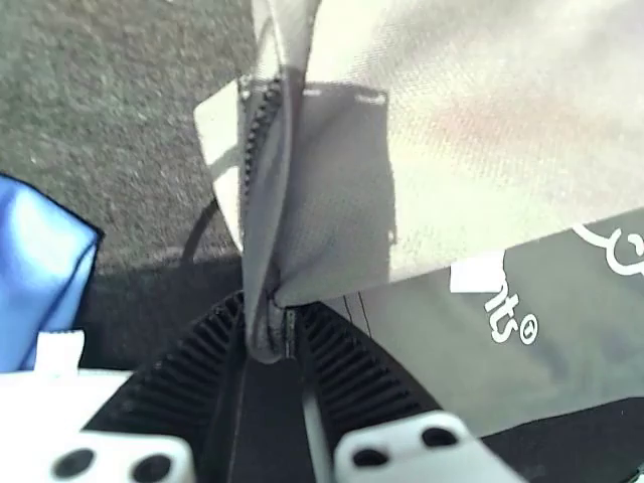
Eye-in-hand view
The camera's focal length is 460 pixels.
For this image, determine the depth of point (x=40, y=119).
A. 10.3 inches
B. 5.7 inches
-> B.
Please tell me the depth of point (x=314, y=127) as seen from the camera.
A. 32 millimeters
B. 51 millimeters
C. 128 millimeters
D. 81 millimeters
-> C.
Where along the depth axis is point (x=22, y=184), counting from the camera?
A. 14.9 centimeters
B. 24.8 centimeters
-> A.
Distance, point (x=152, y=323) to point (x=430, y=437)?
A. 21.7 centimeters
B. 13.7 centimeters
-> B.
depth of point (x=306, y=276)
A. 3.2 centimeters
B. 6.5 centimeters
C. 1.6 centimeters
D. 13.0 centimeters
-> D.
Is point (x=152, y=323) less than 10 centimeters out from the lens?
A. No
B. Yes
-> A.
